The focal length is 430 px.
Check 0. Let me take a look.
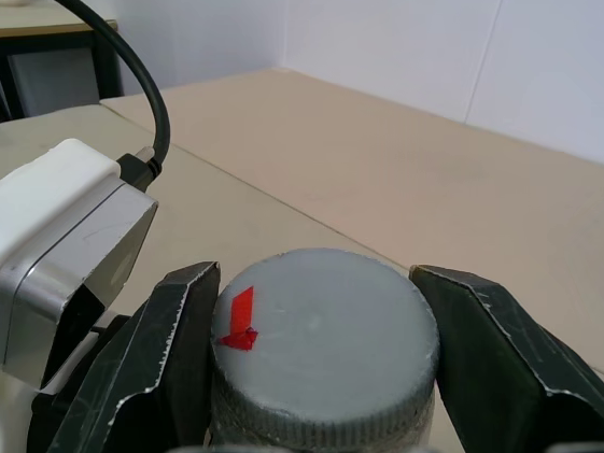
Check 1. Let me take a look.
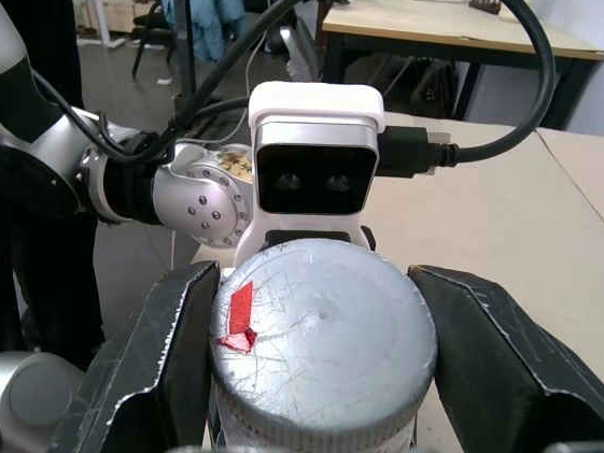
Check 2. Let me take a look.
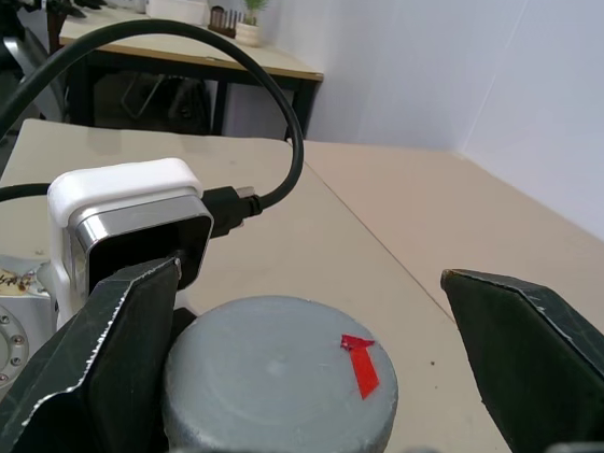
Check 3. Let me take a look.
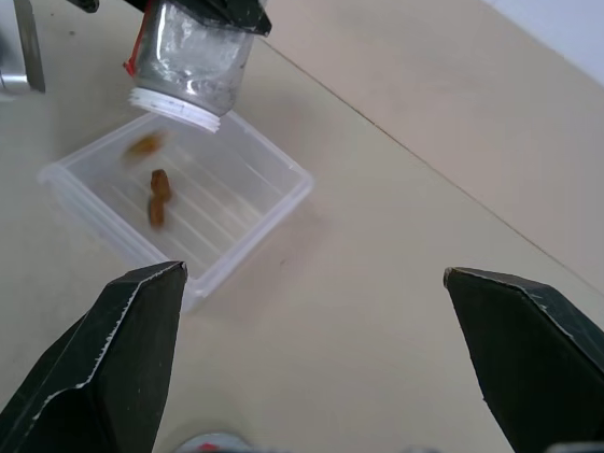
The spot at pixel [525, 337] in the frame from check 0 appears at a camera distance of 0.065 m.
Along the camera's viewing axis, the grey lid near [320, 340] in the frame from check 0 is 0.078 m out.
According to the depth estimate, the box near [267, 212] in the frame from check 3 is 0.273 m from the camera.
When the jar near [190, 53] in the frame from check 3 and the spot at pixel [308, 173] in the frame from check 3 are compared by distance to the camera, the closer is the jar near [190, 53] in the frame from check 3.
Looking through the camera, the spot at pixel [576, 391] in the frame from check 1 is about 0.060 m away.
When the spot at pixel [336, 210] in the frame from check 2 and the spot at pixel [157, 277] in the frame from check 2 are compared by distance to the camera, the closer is the spot at pixel [157, 277] in the frame from check 2.
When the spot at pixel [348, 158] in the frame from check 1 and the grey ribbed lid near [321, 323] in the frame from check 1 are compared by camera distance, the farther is the spot at pixel [348, 158] in the frame from check 1.
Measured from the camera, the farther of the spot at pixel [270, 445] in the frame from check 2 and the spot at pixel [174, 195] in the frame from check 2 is the spot at pixel [174, 195] in the frame from check 2.
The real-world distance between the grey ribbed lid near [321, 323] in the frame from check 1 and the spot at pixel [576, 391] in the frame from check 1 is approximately 0.042 m.
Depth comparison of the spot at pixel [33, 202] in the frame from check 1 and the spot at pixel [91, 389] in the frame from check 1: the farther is the spot at pixel [33, 202] in the frame from check 1.
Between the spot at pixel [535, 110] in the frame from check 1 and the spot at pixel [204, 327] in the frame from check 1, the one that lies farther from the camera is the spot at pixel [535, 110] in the frame from check 1.
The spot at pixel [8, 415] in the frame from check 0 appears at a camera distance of 0.109 m.
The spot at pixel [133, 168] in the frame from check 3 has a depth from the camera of 0.256 m.
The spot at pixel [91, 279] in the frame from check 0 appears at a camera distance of 0.088 m.
